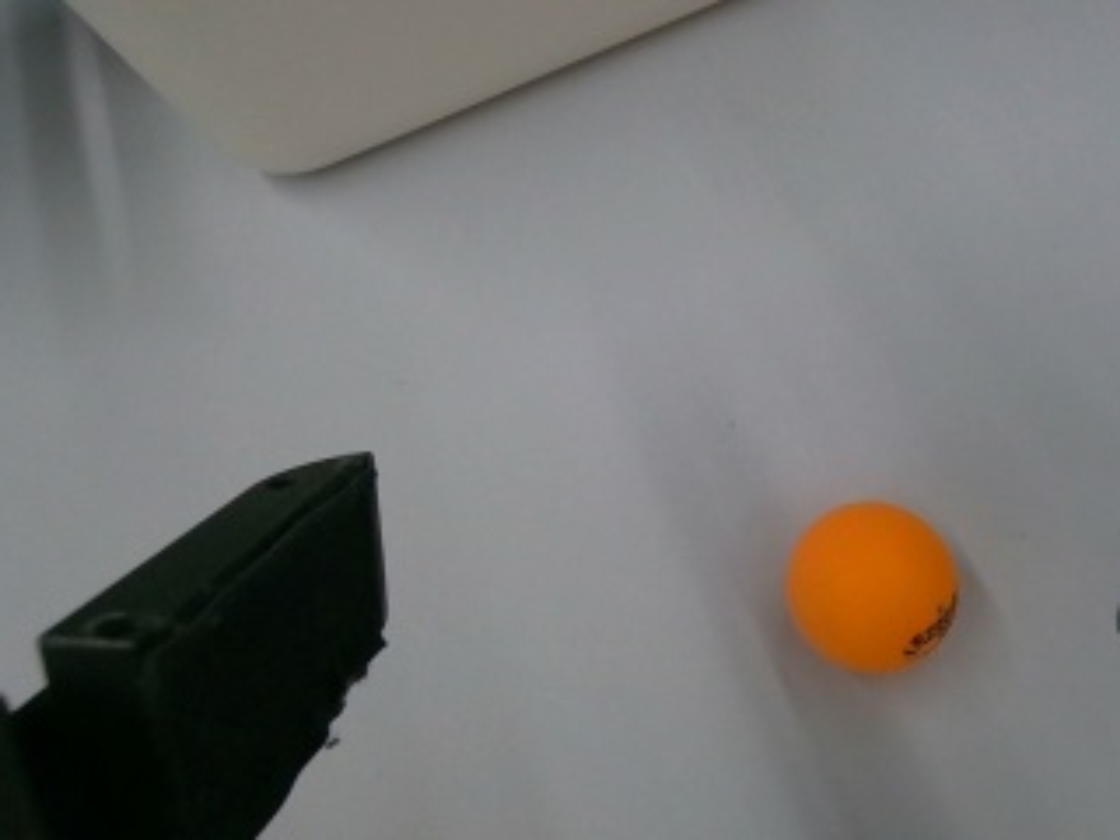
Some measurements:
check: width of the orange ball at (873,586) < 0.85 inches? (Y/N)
N
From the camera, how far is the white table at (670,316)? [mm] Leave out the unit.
240
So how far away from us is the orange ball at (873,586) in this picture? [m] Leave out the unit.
0.167
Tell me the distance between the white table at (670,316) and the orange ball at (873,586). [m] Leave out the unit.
0.110
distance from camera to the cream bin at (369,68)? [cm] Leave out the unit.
23.8
